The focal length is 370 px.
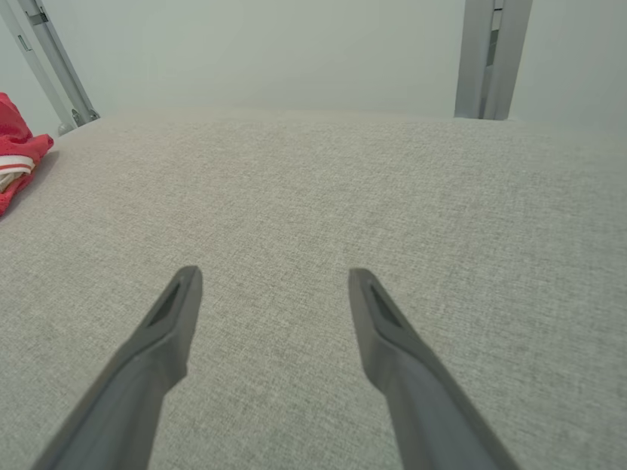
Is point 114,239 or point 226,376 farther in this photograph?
point 114,239

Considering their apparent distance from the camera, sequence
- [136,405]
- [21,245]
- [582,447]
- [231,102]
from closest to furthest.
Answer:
[136,405]
[582,447]
[21,245]
[231,102]

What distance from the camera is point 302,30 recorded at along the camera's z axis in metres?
0.639

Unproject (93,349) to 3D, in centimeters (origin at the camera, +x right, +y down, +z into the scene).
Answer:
(-11.8, 6.2, 18.4)

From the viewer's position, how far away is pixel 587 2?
47.8cm

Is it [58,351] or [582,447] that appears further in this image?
[58,351]

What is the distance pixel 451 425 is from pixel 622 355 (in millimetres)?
126

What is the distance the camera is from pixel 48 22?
33.89 inches

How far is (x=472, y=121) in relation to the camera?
34.3cm

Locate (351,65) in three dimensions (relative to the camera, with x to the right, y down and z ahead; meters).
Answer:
(0.062, -0.283, 0.644)

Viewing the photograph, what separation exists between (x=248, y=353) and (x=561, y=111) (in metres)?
0.586

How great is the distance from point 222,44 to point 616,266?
727mm

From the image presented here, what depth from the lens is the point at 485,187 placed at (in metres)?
0.243

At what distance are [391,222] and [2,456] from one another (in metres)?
0.233

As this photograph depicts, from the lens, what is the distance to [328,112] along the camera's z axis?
0.397 metres

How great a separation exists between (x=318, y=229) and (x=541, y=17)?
1.571ft

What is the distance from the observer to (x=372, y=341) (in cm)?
8.7

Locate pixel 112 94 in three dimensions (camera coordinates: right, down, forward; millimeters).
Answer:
(-531, -376, 934)

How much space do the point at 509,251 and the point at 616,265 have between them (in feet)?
0.143

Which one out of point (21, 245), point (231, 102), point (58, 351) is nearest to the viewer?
point (58, 351)

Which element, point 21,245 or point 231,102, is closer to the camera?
point 21,245

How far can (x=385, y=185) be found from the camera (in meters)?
0.257

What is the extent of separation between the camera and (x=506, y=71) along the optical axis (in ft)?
1.848
